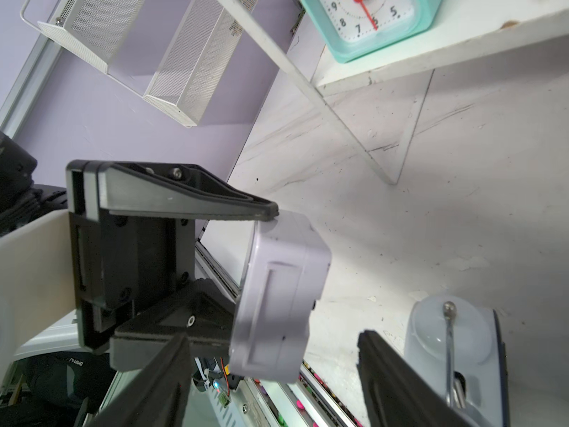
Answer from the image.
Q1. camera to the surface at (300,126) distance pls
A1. Around 46.9 cm.

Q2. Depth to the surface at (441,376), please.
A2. It's roughly 13.8 cm from the lens.

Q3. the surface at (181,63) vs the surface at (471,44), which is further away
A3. The surface at (181,63) lies farther out.

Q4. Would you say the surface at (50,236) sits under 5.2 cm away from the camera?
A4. No

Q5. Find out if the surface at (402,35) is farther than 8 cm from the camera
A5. Yes

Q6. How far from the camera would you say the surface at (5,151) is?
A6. Looks like 13.1 cm.

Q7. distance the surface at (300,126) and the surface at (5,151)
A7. They're about 40.9 cm apart.

